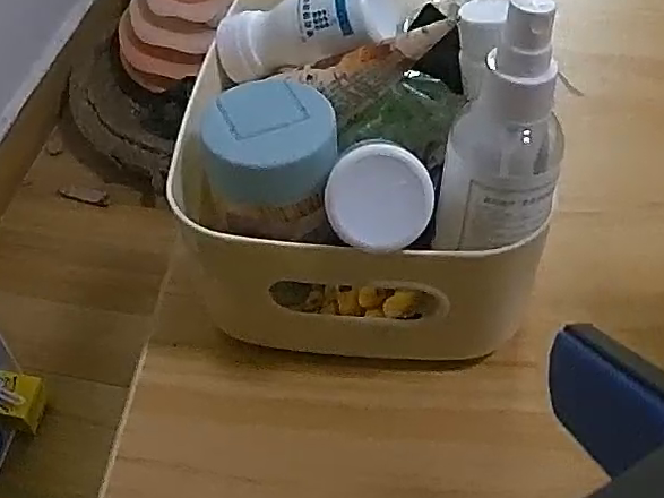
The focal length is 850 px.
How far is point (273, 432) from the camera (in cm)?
29.6
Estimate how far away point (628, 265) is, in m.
0.34
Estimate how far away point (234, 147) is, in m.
0.29
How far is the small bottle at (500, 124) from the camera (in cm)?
27.5
